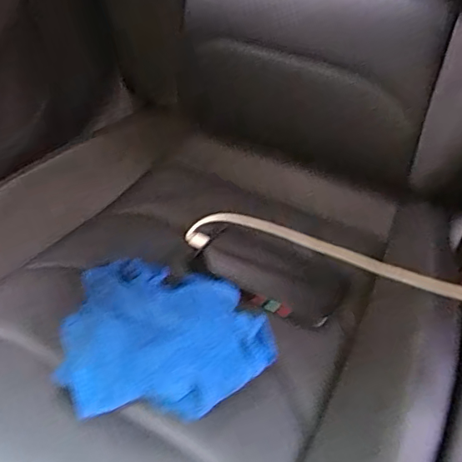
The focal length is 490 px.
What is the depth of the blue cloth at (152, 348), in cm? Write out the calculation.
Edges: (60, 338), (275, 338)
Actual span ~ 17.9 cm
Span in pixels = 275 - 60 = 215 px
Depth = focal length * actual span / span in pixels = 490 * 17.9 / 215 = 40.8 cm
